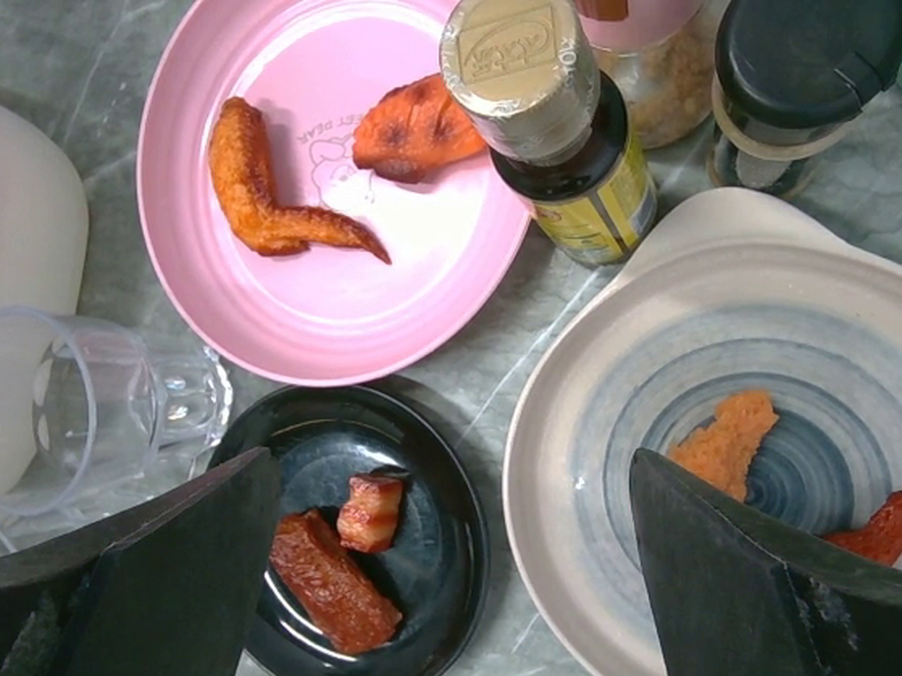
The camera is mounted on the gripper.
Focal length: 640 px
Query: Measuring the gap starting at the gripper and ending at the black-capped shaker near column 794, row 75, which direction would the ruler point, from the camera's view, left or right?
Result: right
Query: If the grey plate near column 681, row 363 were knocked straight sideways toward the farther of the photo's left and right edges, which edge would it head for, left or right?
Result: left
Query: In a horizontally flipped copy of this photo, which side would the gold-capped sauce bottle near column 544, row 113 be on compared with the black-capped shaker near column 794, row 75, right or left?
Result: right
